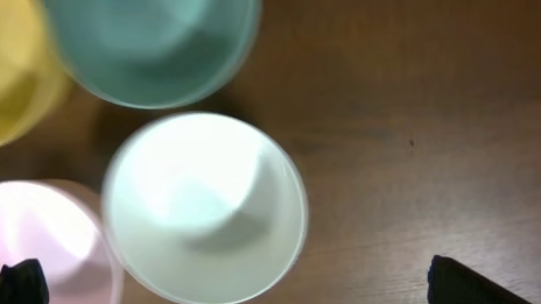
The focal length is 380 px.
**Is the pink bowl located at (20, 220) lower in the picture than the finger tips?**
no

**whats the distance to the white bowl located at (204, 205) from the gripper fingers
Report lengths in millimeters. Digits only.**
178

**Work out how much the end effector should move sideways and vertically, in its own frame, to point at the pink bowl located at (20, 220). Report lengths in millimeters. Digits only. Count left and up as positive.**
(+160, -103)

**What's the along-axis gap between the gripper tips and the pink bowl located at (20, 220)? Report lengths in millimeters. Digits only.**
163

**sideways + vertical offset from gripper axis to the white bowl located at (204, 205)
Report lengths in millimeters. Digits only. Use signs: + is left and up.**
(+18, -83)

